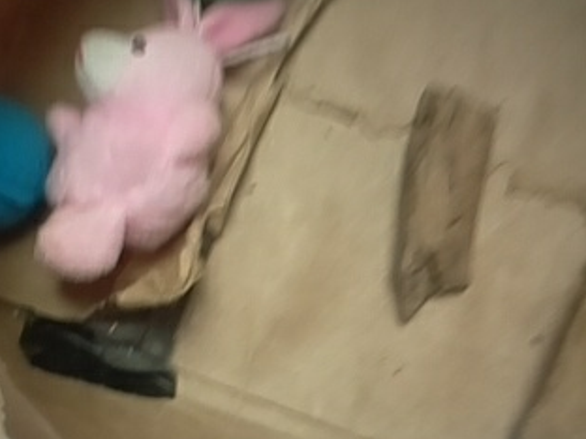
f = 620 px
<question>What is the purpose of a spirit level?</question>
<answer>A spirit level is used to check whether a surface is perfectly horizontal or vertical.</answer>
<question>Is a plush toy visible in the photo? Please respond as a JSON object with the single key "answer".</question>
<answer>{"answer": "yes"}</answer>
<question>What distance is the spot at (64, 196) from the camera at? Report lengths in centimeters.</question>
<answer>about 15.9 centimetres</answer>
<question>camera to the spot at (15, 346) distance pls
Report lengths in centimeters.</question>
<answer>about 17.0 centimetres</answer>
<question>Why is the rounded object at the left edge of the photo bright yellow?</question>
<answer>The rounded object at the left edge is not yellow; it is blue.</answer>
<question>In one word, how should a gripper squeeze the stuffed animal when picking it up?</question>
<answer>Gently</answer>
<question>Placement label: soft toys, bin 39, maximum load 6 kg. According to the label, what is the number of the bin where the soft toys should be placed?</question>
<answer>Bin 39</answer>
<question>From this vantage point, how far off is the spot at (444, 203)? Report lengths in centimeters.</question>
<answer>about 17.7 centimetres</answer>
